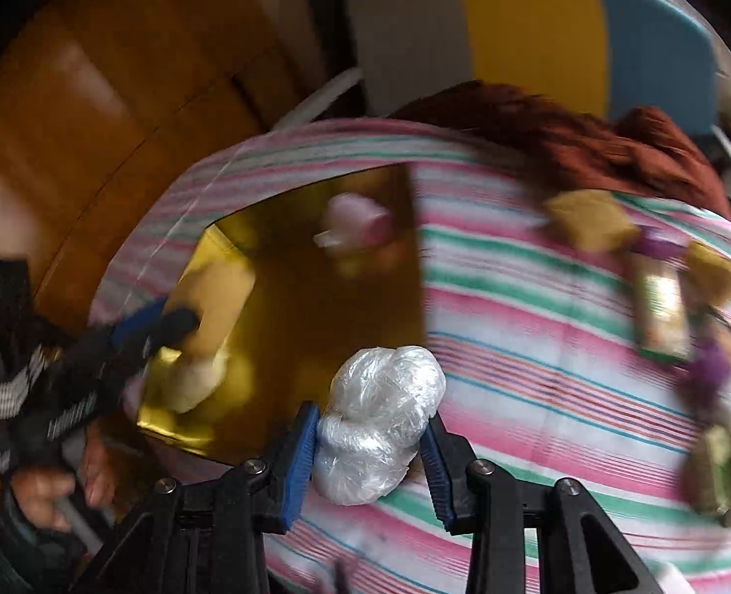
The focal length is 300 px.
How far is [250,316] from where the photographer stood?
0.309m

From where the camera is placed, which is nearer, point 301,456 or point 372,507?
point 301,456

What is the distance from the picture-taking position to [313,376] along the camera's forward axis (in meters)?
0.244

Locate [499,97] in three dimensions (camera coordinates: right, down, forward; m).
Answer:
(0.167, -0.258, 0.297)

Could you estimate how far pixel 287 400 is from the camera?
0.786 ft

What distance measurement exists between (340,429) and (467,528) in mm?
64

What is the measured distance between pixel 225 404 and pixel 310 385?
0.096 m

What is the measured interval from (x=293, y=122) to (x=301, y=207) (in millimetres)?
490

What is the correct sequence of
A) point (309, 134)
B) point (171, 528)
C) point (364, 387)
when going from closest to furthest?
point (171, 528) → point (364, 387) → point (309, 134)

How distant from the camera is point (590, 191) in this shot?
227 millimetres

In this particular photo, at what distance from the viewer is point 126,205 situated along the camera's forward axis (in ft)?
2.344

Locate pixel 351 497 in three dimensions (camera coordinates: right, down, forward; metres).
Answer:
(-0.006, 0.081, 0.104)

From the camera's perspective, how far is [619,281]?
0.205 meters

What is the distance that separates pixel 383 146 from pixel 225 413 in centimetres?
40.3

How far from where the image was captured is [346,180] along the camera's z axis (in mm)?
310

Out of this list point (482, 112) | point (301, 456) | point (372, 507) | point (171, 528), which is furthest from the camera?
point (482, 112)

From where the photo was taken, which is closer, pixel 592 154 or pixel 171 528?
pixel 171 528

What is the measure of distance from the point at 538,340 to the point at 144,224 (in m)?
0.901

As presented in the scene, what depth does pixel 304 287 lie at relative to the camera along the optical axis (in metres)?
0.304

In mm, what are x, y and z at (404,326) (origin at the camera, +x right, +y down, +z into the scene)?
(32, 23, 244)

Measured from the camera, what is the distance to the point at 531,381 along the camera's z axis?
0.191 metres

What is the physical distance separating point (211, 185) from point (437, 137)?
1.567 ft

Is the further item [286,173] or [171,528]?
[286,173]
